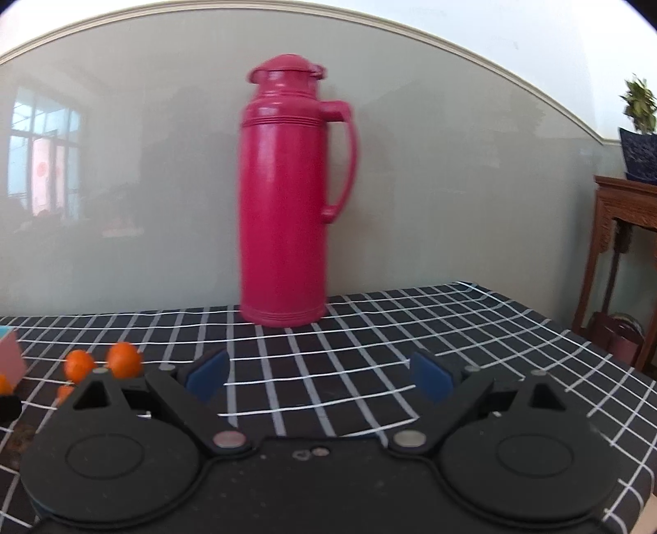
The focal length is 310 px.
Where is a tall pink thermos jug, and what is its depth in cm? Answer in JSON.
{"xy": [290, 197], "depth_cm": 38.2}
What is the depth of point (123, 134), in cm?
38.2
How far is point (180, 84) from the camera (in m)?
0.39
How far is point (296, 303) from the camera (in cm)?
41.7
